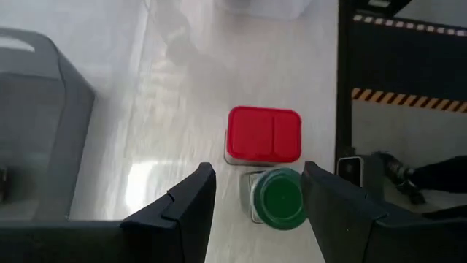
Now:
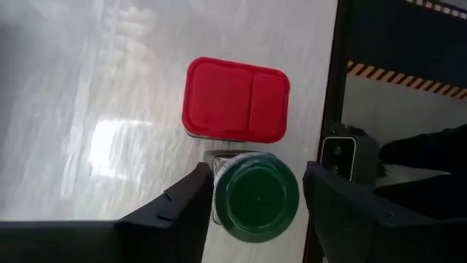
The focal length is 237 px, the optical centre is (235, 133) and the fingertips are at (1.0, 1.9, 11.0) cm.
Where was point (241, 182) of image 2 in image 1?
[269, 188]
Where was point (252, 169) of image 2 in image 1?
[275, 178]
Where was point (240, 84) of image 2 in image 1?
[266, 121]
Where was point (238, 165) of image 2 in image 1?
[266, 176]
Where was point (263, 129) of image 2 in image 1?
[284, 152]
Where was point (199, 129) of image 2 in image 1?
[239, 156]
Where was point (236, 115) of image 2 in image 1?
[264, 144]
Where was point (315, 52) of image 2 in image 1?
[323, 91]
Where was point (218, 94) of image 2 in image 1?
[251, 130]
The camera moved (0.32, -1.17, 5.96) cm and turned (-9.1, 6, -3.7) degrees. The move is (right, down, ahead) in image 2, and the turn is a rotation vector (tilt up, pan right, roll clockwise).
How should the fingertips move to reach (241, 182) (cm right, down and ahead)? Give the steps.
Match in image 1: (269, 188)
Lens distortion: small
Corrected for the turn = (269, 188) rotated by (9.1, -6, 3.7) degrees = (241, 150)
Shift in y = 150 - 182 = -32 px
Pixels from centre = 150 - 133 = 17 px
Depth = (focal length · move down - pixels from centre · move ahead) / shift = (237 · (-1.17) - 17 · 5.96) / (-32) = (-277.29 - 101.32) / (-32) = -378.61 / (-32) = 11.8 cm
Right of the camera = (x - centre x) · depth / focal length = (241 - 235) · 11.8 / 237 = 0.3 cm
Down from the camera = (y - centre y) · depth / focal length = (182 - 133) · 11.8 / 237 = 2.4 cm
Offset = (right, down, depth) - fingertips = (0.3, 2.4, 11.8) - (1.0, 1.9, 11.0) = (-0.7, 0.5, 0.8) cm
If I closed now, would that point be between the fingertips? maybe
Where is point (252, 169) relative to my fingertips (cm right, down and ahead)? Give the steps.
Match in image 1: (275, 178)
Lens distortion: small
Corrected for the turn = (275, 178) rotated by (9.1, -6, 3.7) degrees = (248, 141)
Shift in y = 141 - 169 = -28 px
Pixels from centre = 141 - 133 = 8 px
Depth = (focal length · move down - pixels from centre · move ahead) / shift = (237 · (-1.17) - 8 · 5.96) / (-28) = (-277.29 - 47.68) / (-28) = -324.97 / (-28) = 11.6 cm
Right of the camera = (x - centre x) · depth / focal length = (252 - 235) · 11.6 / 237 = 0.8 cm
Down from the camera = (y - centre y) · depth / focal length = (169 - 133) · 11.6 / 237 = 1.8 cm
Offset = (right, down, depth) - fingertips = (0.8, 1.8, 11.6) - (1.0, 1.9, 11.0) = (-0.2, -0.1, 0.6) cm
If I closed now, would that point be between the fingertips? maybe
